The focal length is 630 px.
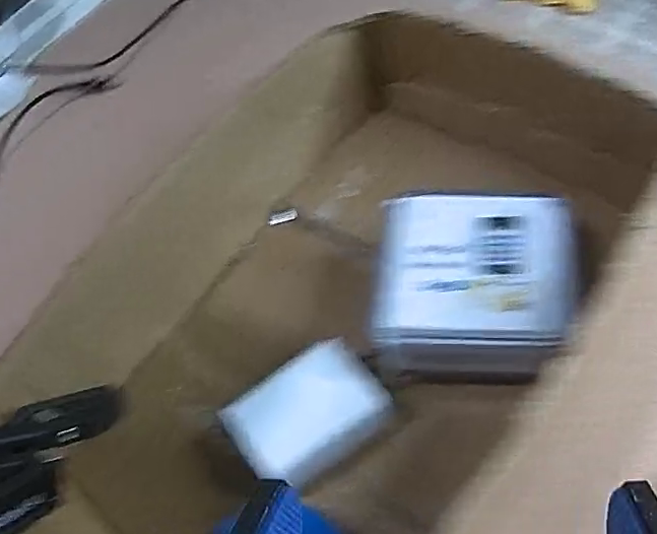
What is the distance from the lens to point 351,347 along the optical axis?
248 mm

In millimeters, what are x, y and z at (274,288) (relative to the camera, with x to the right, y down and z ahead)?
(-24, 9, 277)

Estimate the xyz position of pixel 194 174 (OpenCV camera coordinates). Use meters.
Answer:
(-0.058, -0.040, 0.261)

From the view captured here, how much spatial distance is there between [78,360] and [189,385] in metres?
0.049

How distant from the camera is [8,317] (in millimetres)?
326

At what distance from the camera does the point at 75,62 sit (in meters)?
0.471

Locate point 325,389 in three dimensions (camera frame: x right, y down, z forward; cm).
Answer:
(-0.1, 4.2, 21.5)

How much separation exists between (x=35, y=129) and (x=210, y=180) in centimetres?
24.6

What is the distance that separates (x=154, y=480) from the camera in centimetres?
23.7

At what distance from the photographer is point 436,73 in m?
0.289

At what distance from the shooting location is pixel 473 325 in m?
0.202

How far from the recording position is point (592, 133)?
0.244 meters

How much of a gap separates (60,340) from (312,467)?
0.376ft

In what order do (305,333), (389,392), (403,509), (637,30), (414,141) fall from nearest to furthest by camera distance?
1. (403,509)
2. (389,392)
3. (305,333)
4. (414,141)
5. (637,30)

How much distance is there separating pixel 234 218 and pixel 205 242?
17 millimetres

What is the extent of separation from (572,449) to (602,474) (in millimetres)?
15

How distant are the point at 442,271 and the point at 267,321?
0.279 feet

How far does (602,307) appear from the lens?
16.7 cm

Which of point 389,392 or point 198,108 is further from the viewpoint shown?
point 198,108

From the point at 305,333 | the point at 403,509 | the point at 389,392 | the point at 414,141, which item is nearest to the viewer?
the point at 403,509

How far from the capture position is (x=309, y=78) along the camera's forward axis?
0.286m

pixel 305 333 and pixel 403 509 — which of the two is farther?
pixel 305 333

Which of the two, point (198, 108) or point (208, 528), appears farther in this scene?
point (198, 108)
